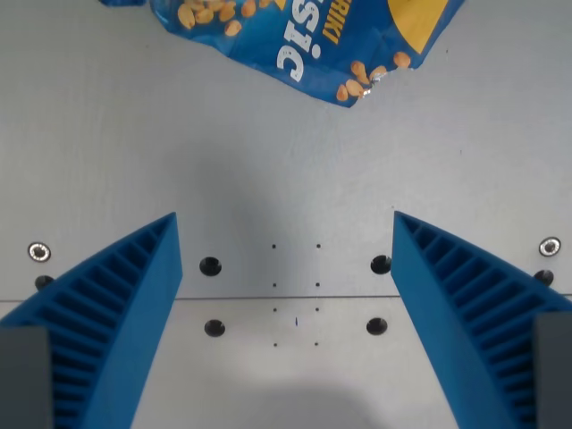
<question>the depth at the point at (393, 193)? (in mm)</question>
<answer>It's 418 millimetres away.</answer>
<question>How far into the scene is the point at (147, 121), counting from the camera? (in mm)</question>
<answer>It's about 392 millimetres away.</answer>
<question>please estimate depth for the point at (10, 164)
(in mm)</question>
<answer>It's 403 millimetres away.</answer>
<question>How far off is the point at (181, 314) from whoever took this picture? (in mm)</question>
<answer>The camera is 462 millimetres from the point at (181, 314).</answer>
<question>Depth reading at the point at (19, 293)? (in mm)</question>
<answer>Close to 451 millimetres.</answer>
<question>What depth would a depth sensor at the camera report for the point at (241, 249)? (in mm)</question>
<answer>Roughly 438 millimetres.</answer>
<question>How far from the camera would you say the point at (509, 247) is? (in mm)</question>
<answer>Its depth is about 439 millimetres.</answer>
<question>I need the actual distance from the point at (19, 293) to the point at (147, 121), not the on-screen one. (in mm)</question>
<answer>About 188 millimetres, straight-line.</answer>
